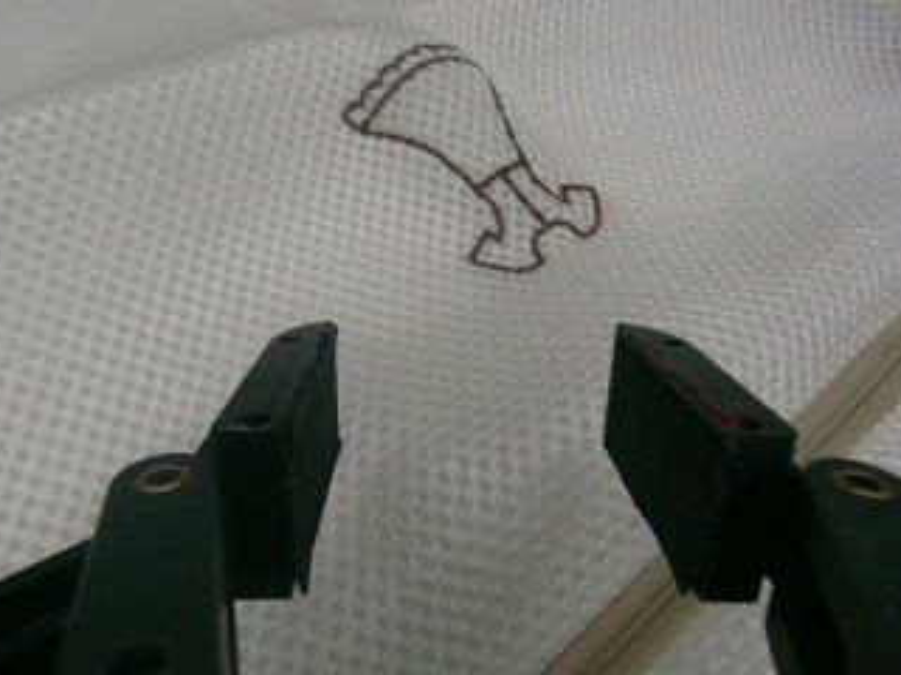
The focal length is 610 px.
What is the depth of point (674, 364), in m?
0.09
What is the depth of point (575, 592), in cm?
11.5
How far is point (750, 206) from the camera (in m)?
0.19
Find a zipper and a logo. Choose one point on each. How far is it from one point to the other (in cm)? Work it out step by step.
Zipper: pixel (634, 637), depth ≈ 10.7 cm
Logo: pixel (426, 105), depth ≈ 18.2 cm
Difference across the image ≈ 12.7 cm
Depth difference = 18.2 - 10.7 = 7.5 cm
Distance = √(difference across the image² + depth difference²) = √(12.7² + 7.5²) = 14.7 cm
